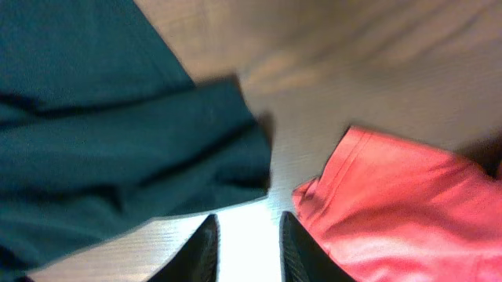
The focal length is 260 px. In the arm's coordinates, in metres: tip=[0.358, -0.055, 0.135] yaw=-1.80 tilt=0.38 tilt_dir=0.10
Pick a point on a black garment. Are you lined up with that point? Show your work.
Black garment: at (131, 146)
Going straight down, the gripper lands at: (269, 166)
Error right in the image: about -0.139 m
Error up in the image: about 0.017 m
Image right, in the arm's axes = (cos(yaw), sin(yaw)) = (cos(-1.80), sin(-1.80)) = (-0.227, -0.974)
Image up, in the arm's axes = (-sin(yaw), cos(yaw)) = (0.974, -0.227)
Move = error right * image right + error up * image up = -0.139 * (-0.227, -0.974) + 0.017 * (0.974, -0.227) = (0.048, 0.132) m
New position = tip + move = (0.358, -0.055) + (0.048, 0.132) = (0.406, 0.077) m
Length of the move = sqrt(0.048^2 + 0.132^2) = 0.140 m
Lined up (within 0.02 m)? 0.140 >= 0.02, so no
